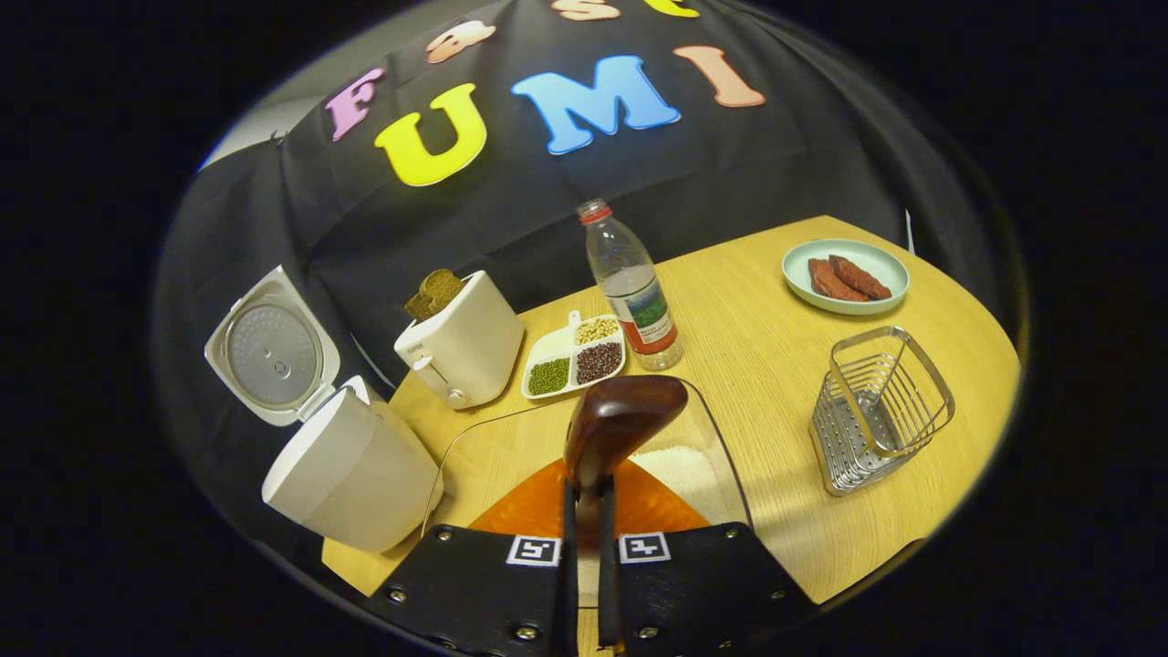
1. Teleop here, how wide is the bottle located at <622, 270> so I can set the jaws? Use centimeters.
About 5.6cm.
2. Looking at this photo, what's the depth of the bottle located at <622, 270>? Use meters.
Around 0.275m.
